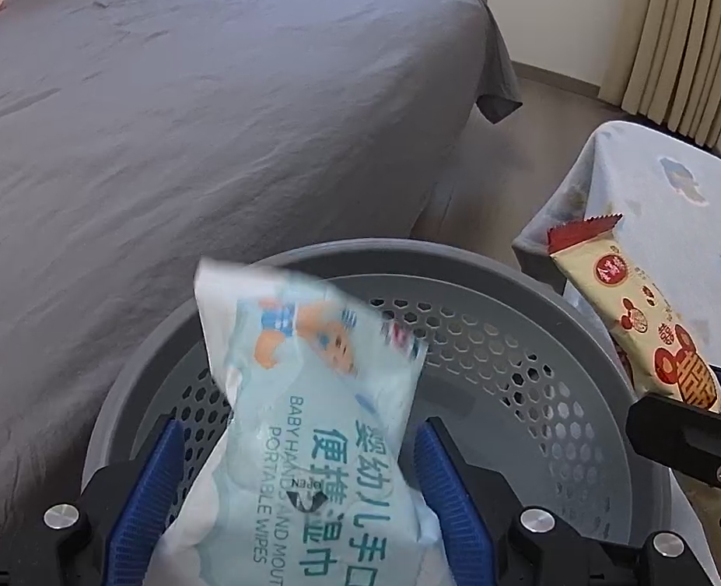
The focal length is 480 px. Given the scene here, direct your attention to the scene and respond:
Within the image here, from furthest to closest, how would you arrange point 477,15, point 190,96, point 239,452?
point 477,15 → point 190,96 → point 239,452

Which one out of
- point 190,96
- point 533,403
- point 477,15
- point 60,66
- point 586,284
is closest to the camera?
point 586,284

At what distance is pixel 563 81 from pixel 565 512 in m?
1.94

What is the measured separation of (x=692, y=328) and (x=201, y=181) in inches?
13.92

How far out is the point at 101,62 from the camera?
498 millimetres

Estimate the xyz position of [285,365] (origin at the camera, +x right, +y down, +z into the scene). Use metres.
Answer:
(-0.016, 0.015, 0.097)

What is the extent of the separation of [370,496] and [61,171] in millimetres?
340

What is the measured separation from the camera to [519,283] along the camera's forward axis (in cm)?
25.4

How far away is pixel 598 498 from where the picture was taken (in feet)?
0.69

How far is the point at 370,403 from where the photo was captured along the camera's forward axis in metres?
0.11

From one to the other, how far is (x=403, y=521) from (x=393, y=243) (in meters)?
0.20

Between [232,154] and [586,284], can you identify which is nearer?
[586,284]

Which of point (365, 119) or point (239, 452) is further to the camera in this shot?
point (365, 119)

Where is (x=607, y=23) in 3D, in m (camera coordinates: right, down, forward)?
(1.004, -1.042, 1.474)

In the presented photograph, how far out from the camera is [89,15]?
785 mm

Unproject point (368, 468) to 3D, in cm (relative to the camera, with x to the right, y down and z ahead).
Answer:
(0.2, 3.4, 8.9)

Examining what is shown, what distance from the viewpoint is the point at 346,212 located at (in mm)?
431

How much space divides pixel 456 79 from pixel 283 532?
31.81 inches

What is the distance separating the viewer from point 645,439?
0.12 m

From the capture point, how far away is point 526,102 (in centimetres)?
162.0

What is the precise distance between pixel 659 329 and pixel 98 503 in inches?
6.01

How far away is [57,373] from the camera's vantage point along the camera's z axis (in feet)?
0.67

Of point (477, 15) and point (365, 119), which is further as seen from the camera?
point (477, 15)
